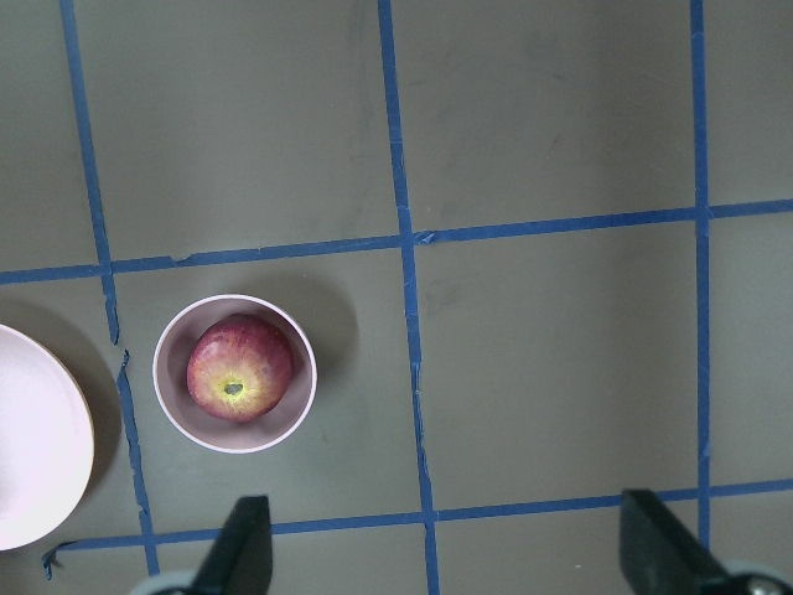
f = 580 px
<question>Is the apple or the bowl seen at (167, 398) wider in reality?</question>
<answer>bowl</answer>
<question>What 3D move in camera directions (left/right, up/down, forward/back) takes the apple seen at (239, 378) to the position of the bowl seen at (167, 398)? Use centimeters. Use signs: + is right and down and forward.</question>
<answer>(-6.0, 1.8, 2.2)</answer>
